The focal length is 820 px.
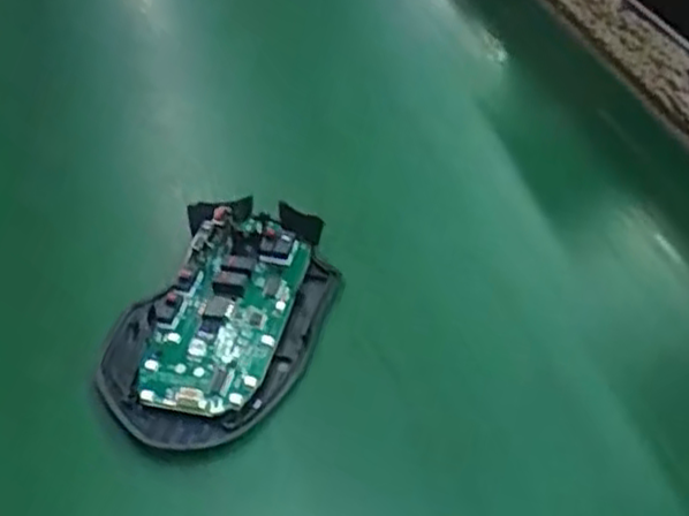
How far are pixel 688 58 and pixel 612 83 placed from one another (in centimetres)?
5.4

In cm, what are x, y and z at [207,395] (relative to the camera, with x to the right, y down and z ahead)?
(-4.8, 4.8, 28.9)

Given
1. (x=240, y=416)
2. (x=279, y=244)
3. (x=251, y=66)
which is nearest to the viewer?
(x=240, y=416)

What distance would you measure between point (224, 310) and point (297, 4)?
3.489ft

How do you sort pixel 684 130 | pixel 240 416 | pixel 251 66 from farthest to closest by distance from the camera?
1. pixel 251 66
2. pixel 684 130
3. pixel 240 416

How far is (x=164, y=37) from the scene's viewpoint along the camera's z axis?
5.256 ft

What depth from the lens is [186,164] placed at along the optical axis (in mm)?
1614

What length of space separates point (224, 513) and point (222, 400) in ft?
2.111

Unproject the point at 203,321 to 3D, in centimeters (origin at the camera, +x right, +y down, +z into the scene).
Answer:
(-5.4, 2.4, 31.6)

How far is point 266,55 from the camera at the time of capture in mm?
1437

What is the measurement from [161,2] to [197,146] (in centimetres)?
29.7

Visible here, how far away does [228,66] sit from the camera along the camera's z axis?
1.509 meters

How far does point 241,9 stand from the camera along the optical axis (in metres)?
1.442

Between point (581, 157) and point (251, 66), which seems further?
point (251, 66)

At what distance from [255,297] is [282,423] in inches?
21.61

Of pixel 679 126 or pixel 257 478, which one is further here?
pixel 257 478

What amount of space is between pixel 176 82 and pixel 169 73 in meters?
0.026

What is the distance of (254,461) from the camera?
89.0 centimetres

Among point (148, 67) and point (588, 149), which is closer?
point (588, 149)

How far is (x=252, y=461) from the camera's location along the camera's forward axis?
890 mm

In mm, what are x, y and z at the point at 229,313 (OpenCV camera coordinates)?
(-44, 21, 317)

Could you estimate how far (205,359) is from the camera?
11.93 inches

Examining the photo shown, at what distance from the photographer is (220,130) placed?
62.69 inches
